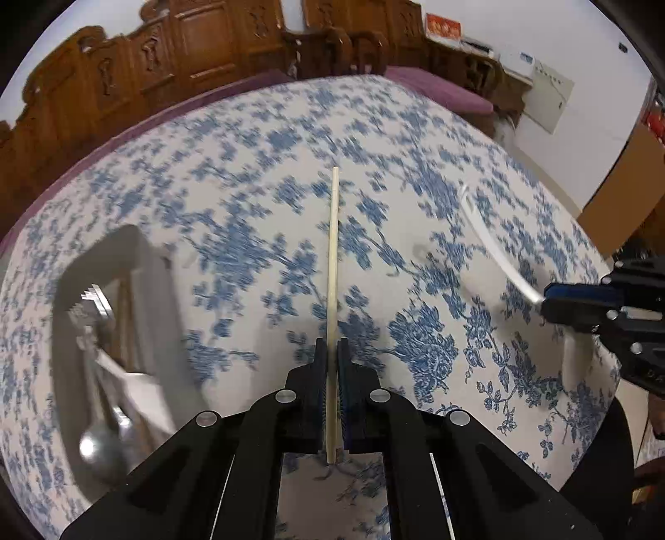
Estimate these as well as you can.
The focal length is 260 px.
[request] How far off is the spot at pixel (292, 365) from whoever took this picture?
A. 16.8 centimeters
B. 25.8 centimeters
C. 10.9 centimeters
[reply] A
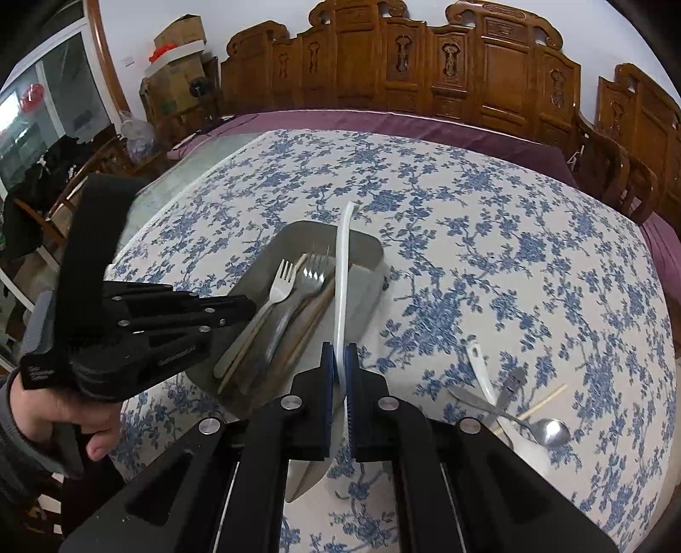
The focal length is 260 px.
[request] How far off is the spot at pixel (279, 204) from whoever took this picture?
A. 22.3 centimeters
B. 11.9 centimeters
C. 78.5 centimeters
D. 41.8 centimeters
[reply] D
